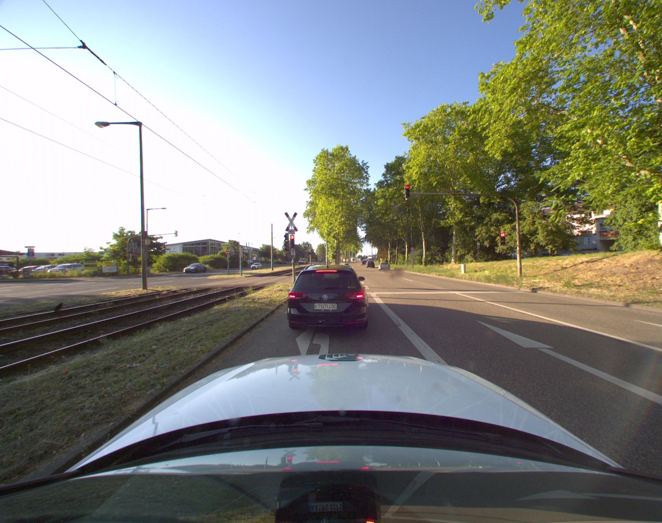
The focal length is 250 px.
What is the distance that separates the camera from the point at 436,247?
5035cm

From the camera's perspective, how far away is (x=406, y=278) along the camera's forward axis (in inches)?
830

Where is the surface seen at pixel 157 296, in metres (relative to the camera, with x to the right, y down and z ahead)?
(-9.33, 1.88, 12.94)

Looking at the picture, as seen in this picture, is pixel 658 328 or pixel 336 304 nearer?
pixel 336 304

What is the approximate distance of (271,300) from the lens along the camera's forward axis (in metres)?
8.73

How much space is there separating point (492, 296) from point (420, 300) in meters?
3.28

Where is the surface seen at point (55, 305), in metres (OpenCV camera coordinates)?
(-10.58, 1.70, 9.35)

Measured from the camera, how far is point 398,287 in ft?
46.8

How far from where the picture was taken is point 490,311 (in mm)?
7328

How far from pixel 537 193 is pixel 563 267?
15048mm

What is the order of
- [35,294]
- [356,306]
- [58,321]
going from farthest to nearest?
1. [35,294]
2. [58,321]
3. [356,306]

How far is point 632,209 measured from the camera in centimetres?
1597

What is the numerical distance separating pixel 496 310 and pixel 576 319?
1.71m

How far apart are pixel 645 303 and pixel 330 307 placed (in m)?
9.91

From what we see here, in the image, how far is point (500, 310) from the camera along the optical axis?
24.2 ft

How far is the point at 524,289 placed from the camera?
12.2m

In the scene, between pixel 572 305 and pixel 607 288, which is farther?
pixel 607 288

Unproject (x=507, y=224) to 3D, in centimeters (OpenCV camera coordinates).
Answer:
(1856, -376, 2681)

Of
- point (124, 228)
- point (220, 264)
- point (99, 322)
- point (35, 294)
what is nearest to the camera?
point (99, 322)

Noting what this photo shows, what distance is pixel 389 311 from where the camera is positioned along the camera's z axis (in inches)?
295

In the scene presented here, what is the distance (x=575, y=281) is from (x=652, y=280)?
2.31 m

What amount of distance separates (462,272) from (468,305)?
14935mm

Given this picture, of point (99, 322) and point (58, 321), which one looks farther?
point (58, 321)
